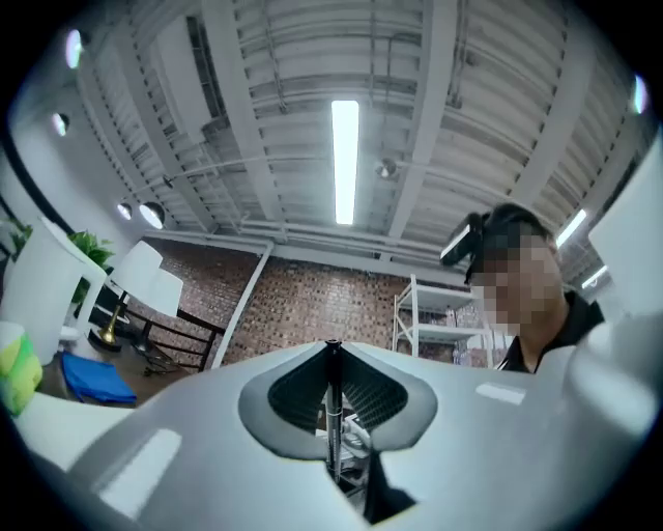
**Question:** For this image, determine the depth of point (200, 301). I need it in m. Reply in plain English.
**Answer:** 2.19 metres.

**Question:** How far is point (240, 205) from me, looking through this camera in m? Reply in plain English.
**Answer:** 2.55 metres, roughly.

**Question:** What's the z-distance of point (264, 288) from the camera in m? Reply in plain English.
**Answer:** 2.32 metres or so.

**Question:** Estimate the true distance between point (200, 301) and point (297, 145). I need it in m. Reply in plain English.
**Answer:** It's about 2.83 metres.

**Question:** Any idea how far point (264, 288) is from point (454, 223) in m? Reply in plain English.
**Answer:** Close to 3.13 metres.

